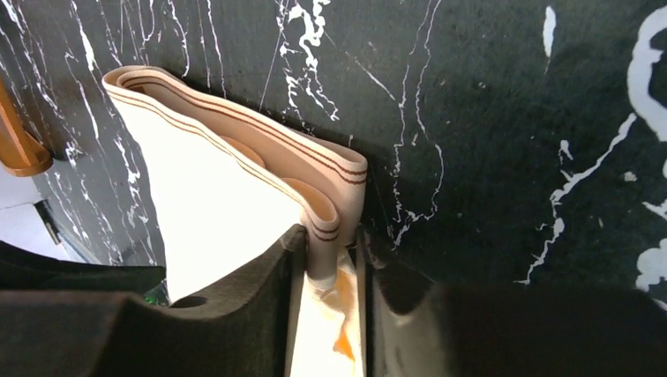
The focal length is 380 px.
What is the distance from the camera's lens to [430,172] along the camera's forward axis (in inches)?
4.68

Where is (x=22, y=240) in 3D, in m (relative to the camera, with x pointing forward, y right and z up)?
(0.662, -0.525, -0.089)

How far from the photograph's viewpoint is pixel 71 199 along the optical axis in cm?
48.5

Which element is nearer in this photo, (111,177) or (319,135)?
(319,135)

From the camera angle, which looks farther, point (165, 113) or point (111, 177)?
point (111, 177)

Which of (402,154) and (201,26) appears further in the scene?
(201,26)

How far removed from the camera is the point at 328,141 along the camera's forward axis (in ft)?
0.47

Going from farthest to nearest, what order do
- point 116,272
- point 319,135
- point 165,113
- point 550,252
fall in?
1. point 116,272
2. point 165,113
3. point 319,135
4. point 550,252

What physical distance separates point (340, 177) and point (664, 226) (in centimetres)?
9.0

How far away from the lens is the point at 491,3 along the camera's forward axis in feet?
0.28

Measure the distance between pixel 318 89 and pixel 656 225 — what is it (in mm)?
104

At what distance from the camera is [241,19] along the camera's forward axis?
14.3cm

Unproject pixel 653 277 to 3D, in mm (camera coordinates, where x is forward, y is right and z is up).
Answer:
(90, 79, -22)

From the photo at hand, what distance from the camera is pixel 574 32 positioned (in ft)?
0.26

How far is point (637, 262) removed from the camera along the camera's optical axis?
0.298ft

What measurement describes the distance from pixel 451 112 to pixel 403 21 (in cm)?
2.8

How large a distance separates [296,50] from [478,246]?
0.294 feet

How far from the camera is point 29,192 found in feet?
2.06

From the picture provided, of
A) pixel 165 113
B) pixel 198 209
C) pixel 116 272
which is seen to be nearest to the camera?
pixel 165 113

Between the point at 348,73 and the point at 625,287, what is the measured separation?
0.323ft

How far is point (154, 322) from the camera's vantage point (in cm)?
3.9

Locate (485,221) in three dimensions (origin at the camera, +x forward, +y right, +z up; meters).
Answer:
(0.114, 0.046, -0.010)

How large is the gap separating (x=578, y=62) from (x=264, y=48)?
0.339 ft
